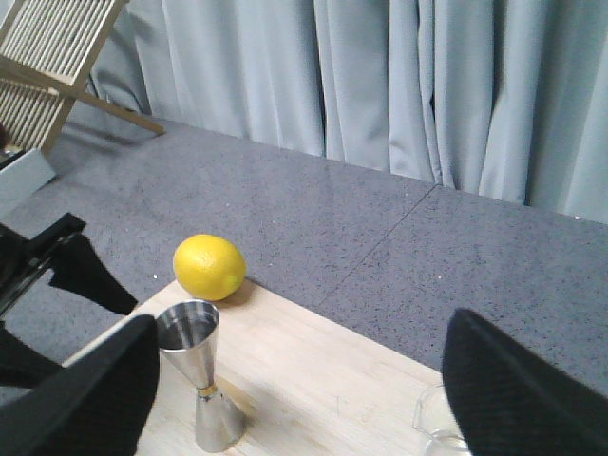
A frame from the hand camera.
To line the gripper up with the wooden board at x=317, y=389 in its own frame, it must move 0.205 meters down.
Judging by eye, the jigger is 0.325 meters from the camera.
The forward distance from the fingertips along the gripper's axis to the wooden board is 0.222 meters.
